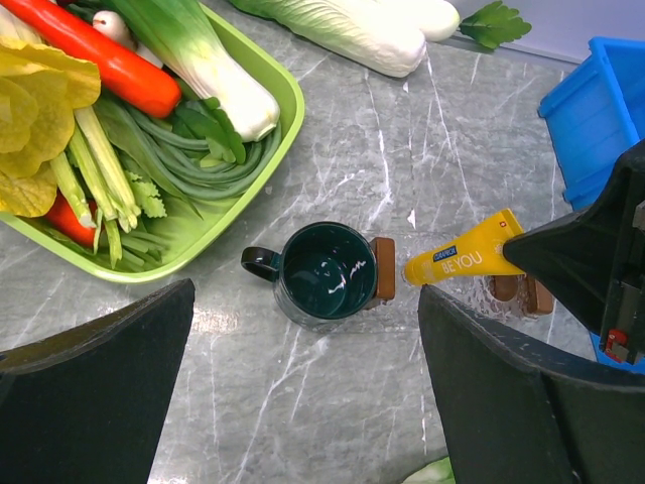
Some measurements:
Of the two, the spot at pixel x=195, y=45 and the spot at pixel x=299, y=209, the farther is the spot at pixel x=299, y=209.
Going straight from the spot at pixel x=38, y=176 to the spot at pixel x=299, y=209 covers 251 millimeters.
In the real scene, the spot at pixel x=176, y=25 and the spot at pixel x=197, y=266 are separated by 232 millimeters, point to point.
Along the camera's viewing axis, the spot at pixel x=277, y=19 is 509 millimeters out.
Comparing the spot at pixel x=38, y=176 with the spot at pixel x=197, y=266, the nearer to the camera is the spot at pixel x=38, y=176.
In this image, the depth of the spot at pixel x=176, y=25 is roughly 363 millimeters.
